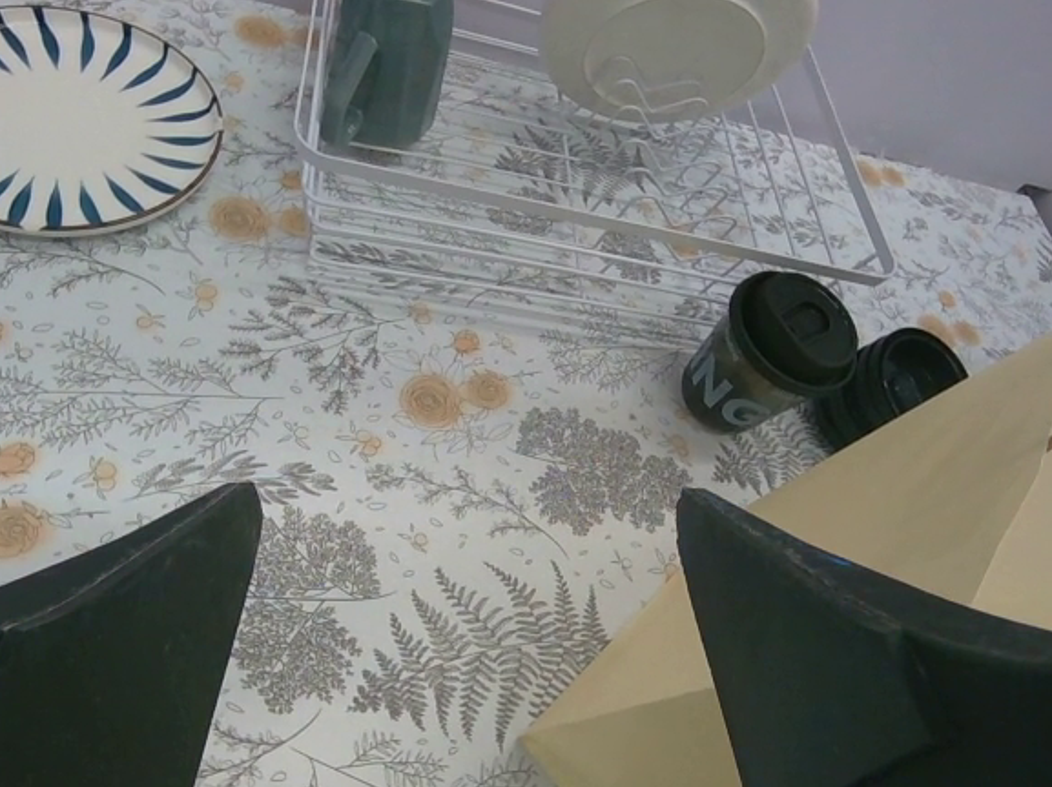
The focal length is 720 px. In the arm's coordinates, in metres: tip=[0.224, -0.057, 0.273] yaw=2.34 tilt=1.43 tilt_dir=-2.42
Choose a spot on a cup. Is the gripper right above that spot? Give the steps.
Cup: at (396, 20)
Going straight down, the gripper lands at: (309, 704)
Gap right in the picture ≈ -0.010 m (as if seen from straight overhead; perspective puts the point's pixel right of the landing spot)
Gap up in the picture ≈ 0.382 m
Picture right, in the arm's axes = (cos(yaw), sin(yaw)) = (cos(2.34), sin(2.34)) = (-0.696, 0.718)
Picture up, in the arm's axes = (-sin(yaw), cos(yaw)) = (-0.718, -0.696)
Move = gap right × picture right + gap up × picture up = -0.010 × (-0.696, 0.718) + 0.382 × (-0.718, -0.696) = (-0.267, -0.273) m
New position = tip + move = (0.224, -0.057) + (-0.267, -0.273) = (-0.043, -0.330) m
Length of the move = √((-0.267)² + (-0.273)²) = 0.382 m
Lined up (within 0.02 m)? 0.382 ≥ 0.02, so no
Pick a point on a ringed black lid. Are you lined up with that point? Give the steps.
Ringed black lid: at (797, 325)
Going straight down, the gripper lands at: (309, 704)
Gap right in the picture ≈ 0.255 m
Gap up in the picture ≈ 0.215 m
Picture right, in the arm's axes = (cos(yaw), sin(yaw)) = (cos(2.34), sin(2.34)) = (-0.696, 0.718)
Picture up, in the arm's axes = (-sin(yaw), cos(yaw)) = (-0.718, -0.696)
Move = gap right × picture right + gap up × picture up = 0.255 × (-0.696, 0.718) + 0.215 × (-0.718, -0.696) = (-0.332, 0.033) m
New position = tip + move = (0.224, -0.057) + (-0.332, 0.033) = (-0.108, -0.024) m
Length of the move = √((-0.332)² + 0.033²) = 0.334 m
Lined up (within 0.02 m)? 0.334 ≥ 0.02, so no
